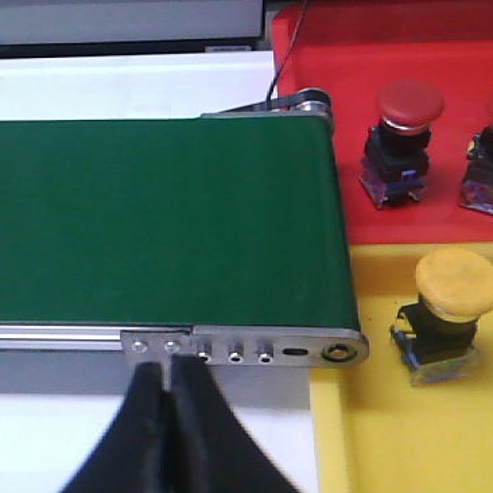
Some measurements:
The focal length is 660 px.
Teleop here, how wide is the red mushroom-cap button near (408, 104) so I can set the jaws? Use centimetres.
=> About 3.5 cm
